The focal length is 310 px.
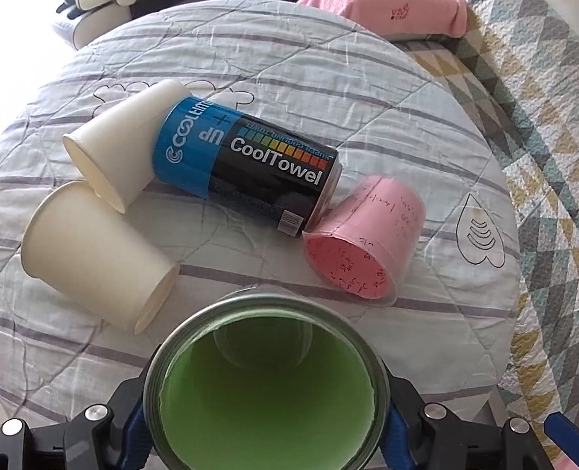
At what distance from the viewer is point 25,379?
15.6cm

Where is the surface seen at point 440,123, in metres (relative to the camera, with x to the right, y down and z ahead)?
(0.157, -0.118, 0.282)

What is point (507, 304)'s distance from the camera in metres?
0.230

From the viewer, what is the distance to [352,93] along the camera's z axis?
0.276 metres

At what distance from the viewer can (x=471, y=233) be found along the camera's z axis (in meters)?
0.245

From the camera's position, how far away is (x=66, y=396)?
16.0 cm

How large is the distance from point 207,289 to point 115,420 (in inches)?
5.44

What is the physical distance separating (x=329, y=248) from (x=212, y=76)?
0.648 feet

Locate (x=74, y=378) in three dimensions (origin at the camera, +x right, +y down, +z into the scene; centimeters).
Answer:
(-15.1, 9.9, 16.5)

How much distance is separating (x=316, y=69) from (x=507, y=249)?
253 mm

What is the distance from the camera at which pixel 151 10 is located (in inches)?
48.51

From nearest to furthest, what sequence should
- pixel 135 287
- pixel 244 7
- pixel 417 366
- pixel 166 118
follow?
pixel 135 287 → pixel 166 118 → pixel 417 366 → pixel 244 7

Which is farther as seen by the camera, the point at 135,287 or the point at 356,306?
the point at 356,306

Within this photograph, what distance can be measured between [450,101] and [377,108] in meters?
0.108

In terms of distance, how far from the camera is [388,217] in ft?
0.568

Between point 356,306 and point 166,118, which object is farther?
point 356,306

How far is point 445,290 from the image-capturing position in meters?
0.224

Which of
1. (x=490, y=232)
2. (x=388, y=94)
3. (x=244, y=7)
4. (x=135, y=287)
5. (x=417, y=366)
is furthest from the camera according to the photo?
(x=244, y=7)

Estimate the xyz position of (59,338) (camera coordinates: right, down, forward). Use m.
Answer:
(-0.166, 0.071, 0.172)

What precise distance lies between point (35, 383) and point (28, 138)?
23.0 cm

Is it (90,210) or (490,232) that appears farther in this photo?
(490,232)

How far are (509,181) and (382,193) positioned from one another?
2.680ft

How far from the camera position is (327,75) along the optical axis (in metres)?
0.280
